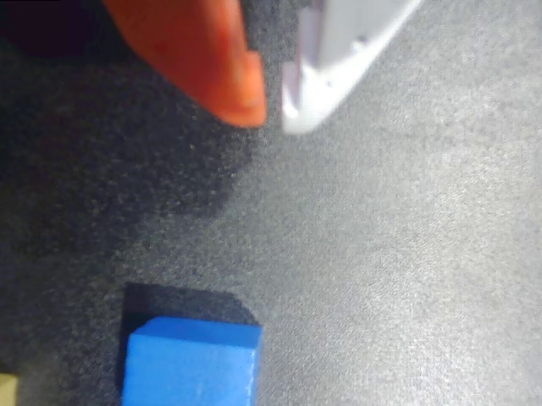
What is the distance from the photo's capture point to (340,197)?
0.16 metres

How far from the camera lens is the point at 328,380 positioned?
15.3 cm

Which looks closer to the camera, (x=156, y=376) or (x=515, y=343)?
(x=156, y=376)

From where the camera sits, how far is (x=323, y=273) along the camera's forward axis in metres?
0.16

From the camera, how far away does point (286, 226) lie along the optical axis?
0.515ft

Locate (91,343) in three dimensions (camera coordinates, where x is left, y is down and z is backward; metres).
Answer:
(0.056, 0.041, -0.154)

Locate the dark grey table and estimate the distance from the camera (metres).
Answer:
[398, 253], 0.156 metres

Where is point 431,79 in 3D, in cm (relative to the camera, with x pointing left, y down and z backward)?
(-4.1, -3.5, -16.0)

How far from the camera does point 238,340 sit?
135 millimetres

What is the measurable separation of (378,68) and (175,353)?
97mm

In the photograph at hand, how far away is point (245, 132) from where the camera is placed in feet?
0.52

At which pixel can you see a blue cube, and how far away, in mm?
(190, 363), 127 mm

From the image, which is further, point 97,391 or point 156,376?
point 97,391

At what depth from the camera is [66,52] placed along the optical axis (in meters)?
0.16

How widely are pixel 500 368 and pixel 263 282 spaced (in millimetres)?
71

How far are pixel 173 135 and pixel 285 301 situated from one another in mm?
57

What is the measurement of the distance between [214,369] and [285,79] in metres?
0.08

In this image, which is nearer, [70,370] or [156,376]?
[156,376]

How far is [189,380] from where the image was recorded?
0.13 meters
